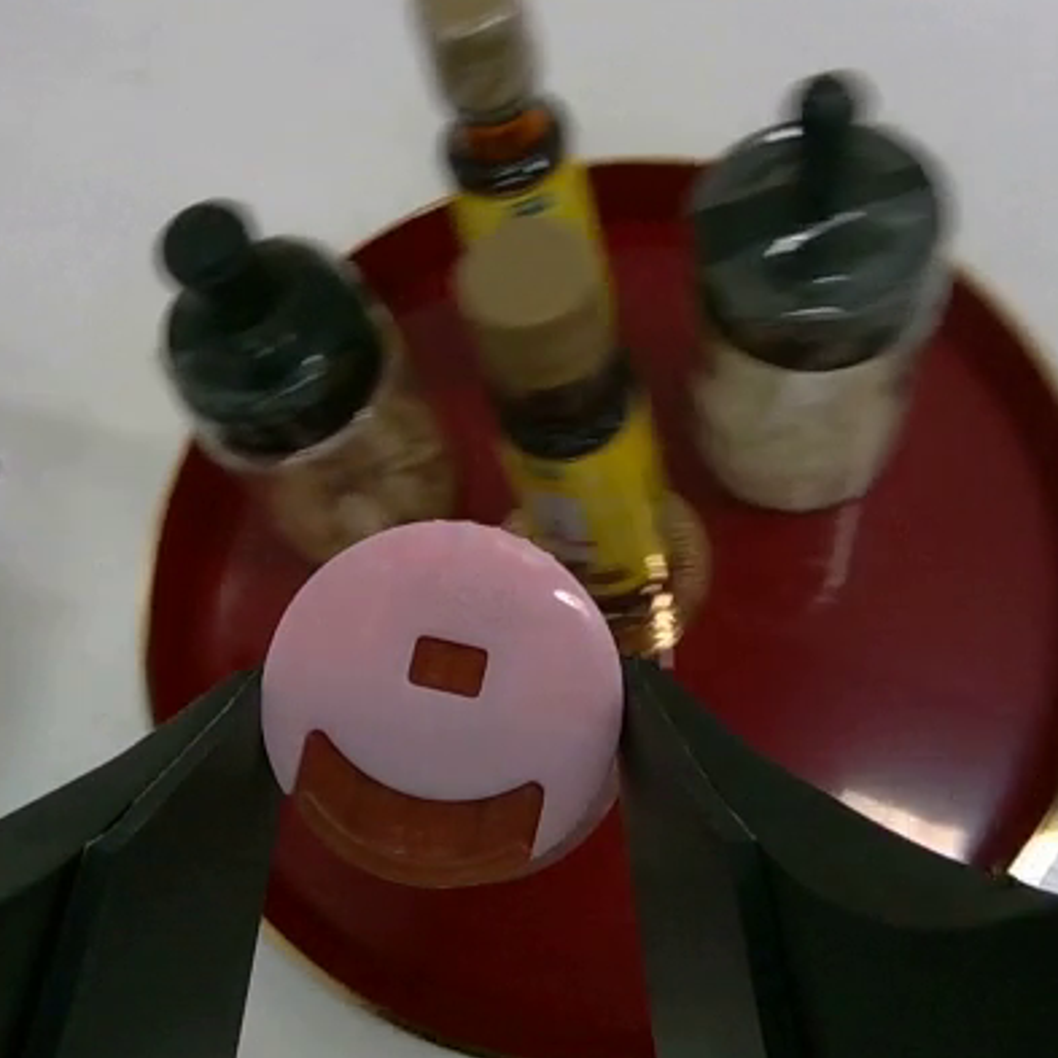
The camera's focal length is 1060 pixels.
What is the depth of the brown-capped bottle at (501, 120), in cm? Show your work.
Physical size ~ 3.1 cm
Edges: (446, 137), (557, 104)
Size in pixels = sqrt((557 - 446)**2 + (137 - 104)**2) = 116 px
Depth = focal length * physical size / size in pixels = 1060 * 3.1 / 116 = 28.3 cm
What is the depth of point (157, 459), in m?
0.409
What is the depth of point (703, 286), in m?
0.263
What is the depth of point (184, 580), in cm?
36.9
